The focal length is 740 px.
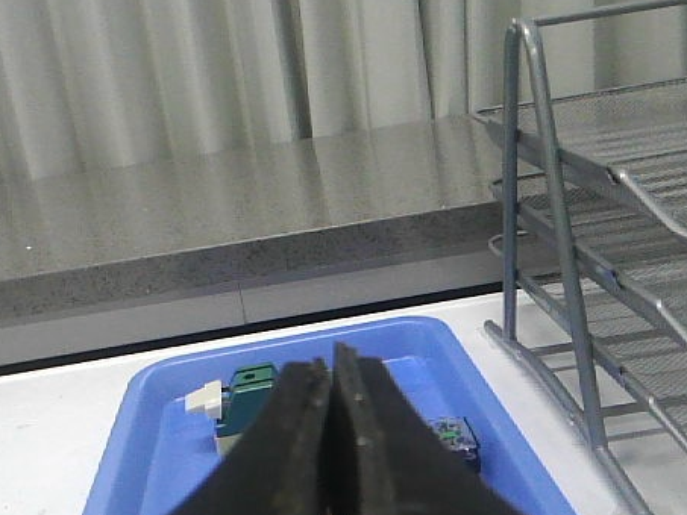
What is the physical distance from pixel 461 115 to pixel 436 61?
120mm

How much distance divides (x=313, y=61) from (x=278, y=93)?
8.2cm

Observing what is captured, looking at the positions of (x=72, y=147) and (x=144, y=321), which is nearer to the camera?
(x=144, y=321)

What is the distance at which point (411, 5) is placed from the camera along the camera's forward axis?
126.9 cm

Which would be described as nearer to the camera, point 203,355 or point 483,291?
point 203,355

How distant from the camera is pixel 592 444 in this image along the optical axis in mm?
449

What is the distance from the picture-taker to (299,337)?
0.63m

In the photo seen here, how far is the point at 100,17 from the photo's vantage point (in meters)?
1.23

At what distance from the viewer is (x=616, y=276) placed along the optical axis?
0.39m

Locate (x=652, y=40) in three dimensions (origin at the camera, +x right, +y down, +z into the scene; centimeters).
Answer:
(56.6, -39.9, 137.1)

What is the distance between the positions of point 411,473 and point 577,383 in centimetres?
49.4

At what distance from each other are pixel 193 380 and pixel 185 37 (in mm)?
799

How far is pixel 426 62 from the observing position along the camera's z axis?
4.383 ft

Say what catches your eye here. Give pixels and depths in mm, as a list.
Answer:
- tray (147, 467): 518 mm

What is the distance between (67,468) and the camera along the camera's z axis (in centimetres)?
54.3

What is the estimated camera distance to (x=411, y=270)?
2.410ft

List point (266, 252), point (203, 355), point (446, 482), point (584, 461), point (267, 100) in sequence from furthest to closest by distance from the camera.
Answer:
point (267, 100), point (266, 252), point (203, 355), point (584, 461), point (446, 482)

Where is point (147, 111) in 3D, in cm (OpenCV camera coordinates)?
(-34.8, -26.0, 131.3)
